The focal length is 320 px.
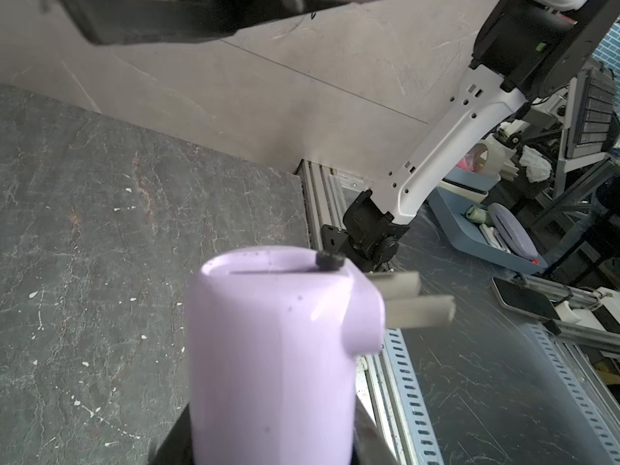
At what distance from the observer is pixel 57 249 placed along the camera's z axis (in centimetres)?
37.9

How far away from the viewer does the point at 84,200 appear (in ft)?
1.457

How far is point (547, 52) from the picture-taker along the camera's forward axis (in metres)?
0.340

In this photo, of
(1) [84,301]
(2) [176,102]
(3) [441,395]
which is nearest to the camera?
(1) [84,301]

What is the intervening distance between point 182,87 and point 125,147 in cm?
17.6

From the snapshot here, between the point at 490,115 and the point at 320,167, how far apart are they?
0.458m

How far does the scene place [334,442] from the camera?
68 mm

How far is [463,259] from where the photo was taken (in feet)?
2.572

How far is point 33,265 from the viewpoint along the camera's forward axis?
35.3 centimetres

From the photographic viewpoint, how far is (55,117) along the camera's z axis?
52.9cm

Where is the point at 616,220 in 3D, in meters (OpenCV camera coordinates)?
(1.816, -0.062, 2.153)

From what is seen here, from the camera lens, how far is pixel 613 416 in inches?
25.04

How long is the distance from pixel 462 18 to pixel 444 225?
1.302 feet

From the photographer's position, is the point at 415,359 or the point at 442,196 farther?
the point at 442,196

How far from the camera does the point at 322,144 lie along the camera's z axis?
2.547 feet

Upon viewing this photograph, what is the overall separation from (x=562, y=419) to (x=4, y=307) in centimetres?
81.1

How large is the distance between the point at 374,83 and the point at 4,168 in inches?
26.59

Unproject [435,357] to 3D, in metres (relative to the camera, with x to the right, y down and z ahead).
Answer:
(0.196, 0.188, 0.541)

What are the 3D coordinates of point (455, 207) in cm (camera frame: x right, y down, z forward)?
(37.9, -6.2, 90.9)

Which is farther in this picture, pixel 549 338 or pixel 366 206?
pixel 549 338

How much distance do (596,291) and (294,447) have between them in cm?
107.9

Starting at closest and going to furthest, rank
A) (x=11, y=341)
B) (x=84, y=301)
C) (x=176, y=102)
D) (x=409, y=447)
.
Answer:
(x=11, y=341) < (x=84, y=301) < (x=409, y=447) < (x=176, y=102)

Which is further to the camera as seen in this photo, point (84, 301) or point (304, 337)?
point (84, 301)
